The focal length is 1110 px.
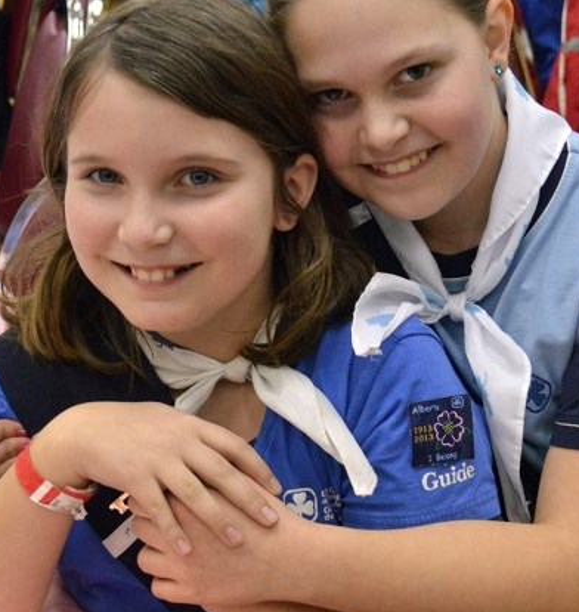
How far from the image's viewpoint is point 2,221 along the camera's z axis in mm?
2234

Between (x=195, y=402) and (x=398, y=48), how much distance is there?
37cm

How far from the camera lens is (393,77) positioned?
41.1 inches

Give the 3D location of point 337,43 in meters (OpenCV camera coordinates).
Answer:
(0.04, -0.24, 1.02)

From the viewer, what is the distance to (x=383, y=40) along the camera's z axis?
1.02 meters

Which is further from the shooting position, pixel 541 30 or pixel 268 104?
pixel 541 30

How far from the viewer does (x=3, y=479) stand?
0.93m

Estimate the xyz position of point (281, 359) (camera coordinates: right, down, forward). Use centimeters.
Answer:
(-1, 5, 100)

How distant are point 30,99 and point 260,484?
1466 millimetres

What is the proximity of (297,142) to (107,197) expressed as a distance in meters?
0.18

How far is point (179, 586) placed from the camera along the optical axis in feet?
2.87

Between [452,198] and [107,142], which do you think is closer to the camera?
[107,142]

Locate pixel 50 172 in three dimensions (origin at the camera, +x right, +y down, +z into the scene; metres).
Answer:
(-0.23, -0.13, 1.06)

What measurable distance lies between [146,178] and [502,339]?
0.38 meters

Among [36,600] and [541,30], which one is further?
[541,30]

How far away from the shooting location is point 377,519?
3.08ft

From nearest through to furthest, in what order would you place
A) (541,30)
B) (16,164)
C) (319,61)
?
1. (319,61)
2. (16,164)
3. (541,30)

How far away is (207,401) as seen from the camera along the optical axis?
3.37 feet

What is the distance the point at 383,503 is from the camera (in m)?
0.94

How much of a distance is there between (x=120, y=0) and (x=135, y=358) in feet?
1.14

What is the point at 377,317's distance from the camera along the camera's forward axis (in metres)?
1.00

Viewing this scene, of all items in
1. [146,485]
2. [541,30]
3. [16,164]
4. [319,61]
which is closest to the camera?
[146,485]

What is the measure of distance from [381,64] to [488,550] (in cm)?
45
